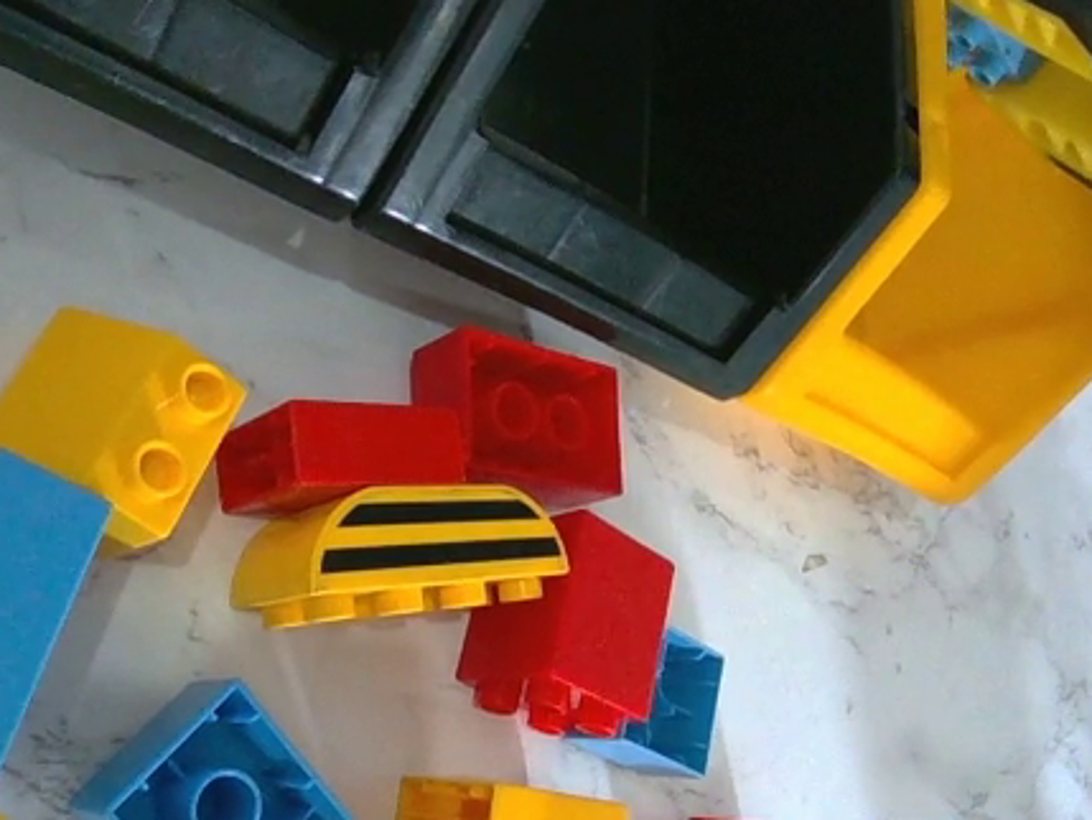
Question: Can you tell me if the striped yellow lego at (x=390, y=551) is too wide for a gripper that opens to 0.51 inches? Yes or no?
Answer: yes

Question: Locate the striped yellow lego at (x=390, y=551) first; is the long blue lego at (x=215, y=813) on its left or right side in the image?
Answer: left

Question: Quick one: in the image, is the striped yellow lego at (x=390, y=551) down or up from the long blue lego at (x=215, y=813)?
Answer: up

